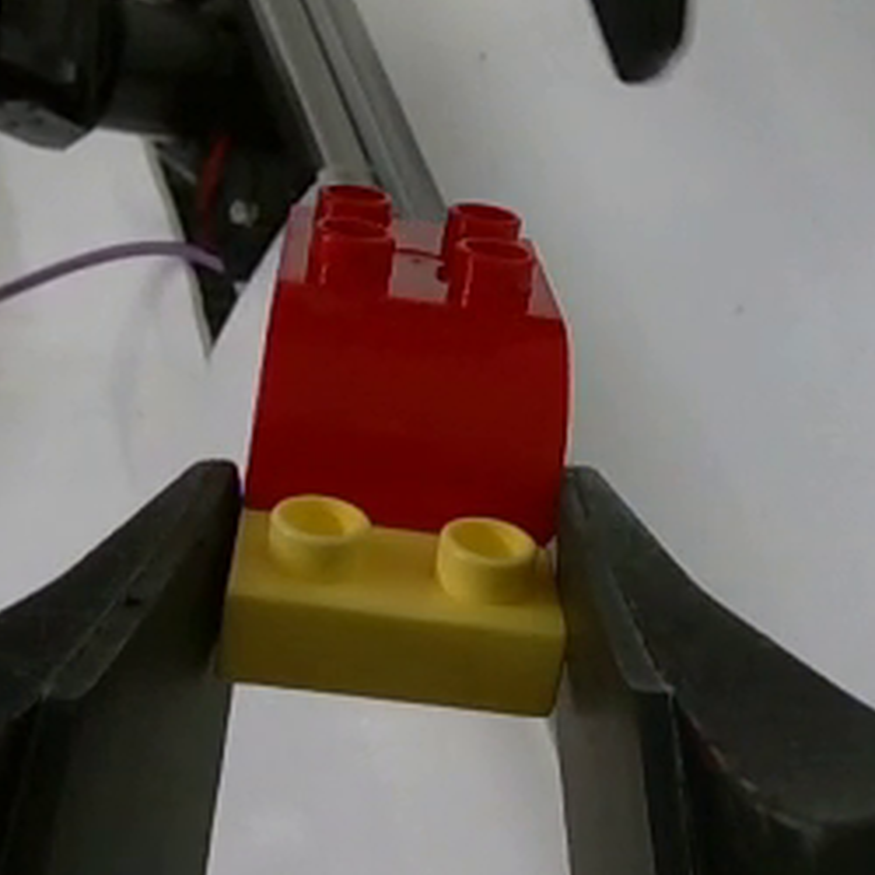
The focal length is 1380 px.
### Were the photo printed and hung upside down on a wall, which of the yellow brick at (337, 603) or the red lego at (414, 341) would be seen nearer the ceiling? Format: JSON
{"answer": "the yellow brick"}

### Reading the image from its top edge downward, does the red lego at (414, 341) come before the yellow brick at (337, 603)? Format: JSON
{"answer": "yes"}

